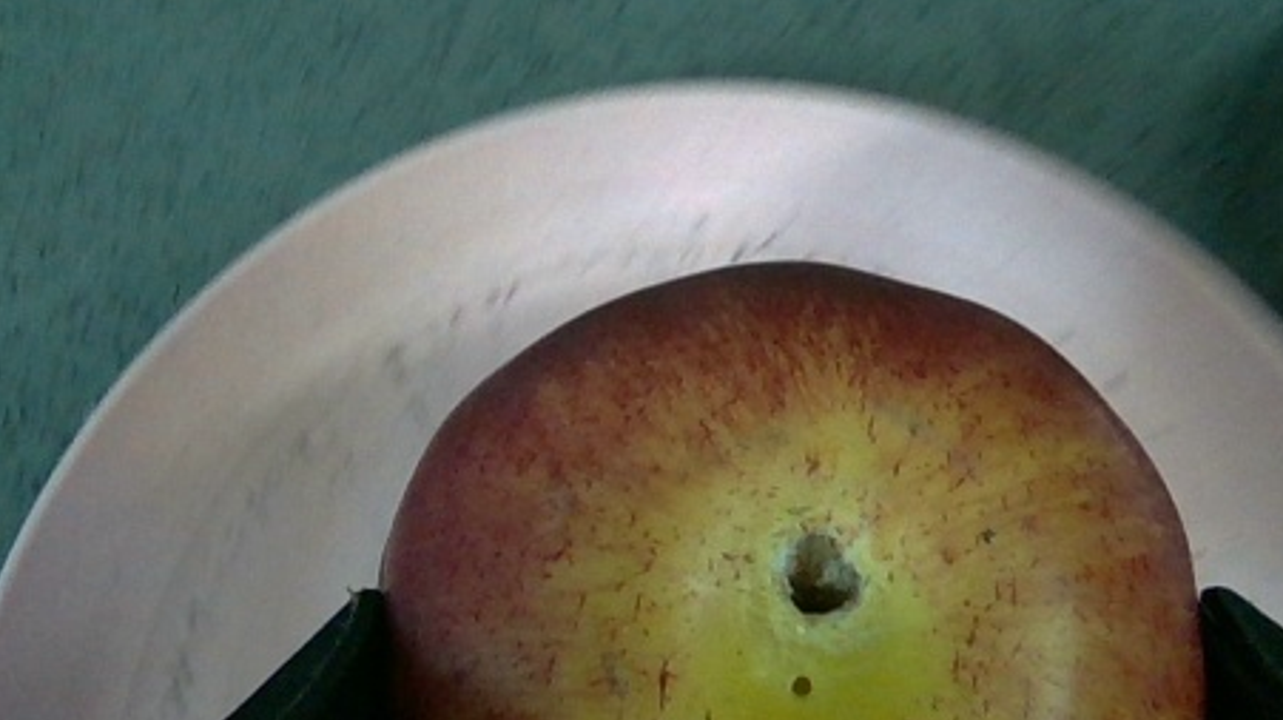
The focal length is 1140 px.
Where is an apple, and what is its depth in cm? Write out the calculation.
Location: (786, 579)
Edges: (393, 672), (1198, 652)
Size in the image = √((1198 − 393)² + (672 − 652)²) = 805 px
Actual size ≈ 6.3 cm
Depth = focal length × actual size / size in the image = 1140 × 6.3 / 805 = 8.9 cm
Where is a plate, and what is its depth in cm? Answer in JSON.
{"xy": [211, 513], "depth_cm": 20.6}
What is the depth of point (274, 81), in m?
0.26
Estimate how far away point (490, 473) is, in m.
0.09
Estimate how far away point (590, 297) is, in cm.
22.2
